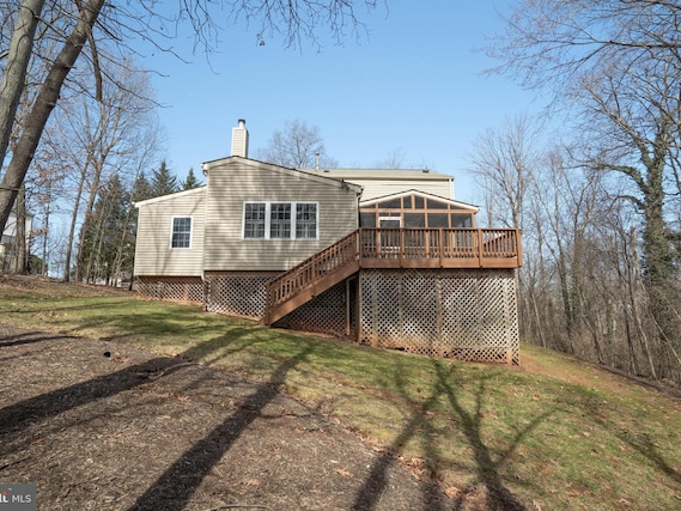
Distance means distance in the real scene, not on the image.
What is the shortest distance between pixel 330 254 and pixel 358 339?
9.27ft

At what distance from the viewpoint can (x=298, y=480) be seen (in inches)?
160

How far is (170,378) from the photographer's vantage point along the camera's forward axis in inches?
244

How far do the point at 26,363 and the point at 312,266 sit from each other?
8.14 meters

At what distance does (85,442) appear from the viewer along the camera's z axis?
3.75 metres

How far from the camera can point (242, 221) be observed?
49.9ft

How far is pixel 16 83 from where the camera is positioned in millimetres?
4833

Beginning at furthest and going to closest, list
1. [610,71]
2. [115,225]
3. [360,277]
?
1. [115,225]
2. [360,277]
3. [610,71]

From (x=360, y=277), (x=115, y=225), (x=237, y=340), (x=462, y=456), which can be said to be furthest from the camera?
(x=115, y=225)

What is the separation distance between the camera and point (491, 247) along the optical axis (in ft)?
41.7

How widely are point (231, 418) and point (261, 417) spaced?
1.43ft

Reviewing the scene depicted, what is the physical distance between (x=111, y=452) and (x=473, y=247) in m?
11.1

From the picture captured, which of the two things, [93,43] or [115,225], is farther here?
[115,225]

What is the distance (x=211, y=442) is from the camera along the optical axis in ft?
14.3

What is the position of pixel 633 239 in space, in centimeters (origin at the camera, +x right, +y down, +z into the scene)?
(1379, -74, 1921)

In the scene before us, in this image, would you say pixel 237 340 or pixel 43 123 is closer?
pixel 43 123

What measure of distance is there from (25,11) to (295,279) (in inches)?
364

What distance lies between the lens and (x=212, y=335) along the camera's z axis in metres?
9.99

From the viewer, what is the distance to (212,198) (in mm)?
15377

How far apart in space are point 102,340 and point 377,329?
7.42m

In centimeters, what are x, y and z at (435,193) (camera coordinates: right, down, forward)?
(492, -325, 2119)

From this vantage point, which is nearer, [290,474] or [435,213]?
[290,474]

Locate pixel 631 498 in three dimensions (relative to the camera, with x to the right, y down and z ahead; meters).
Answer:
(3.81, 3.19, 5.36)
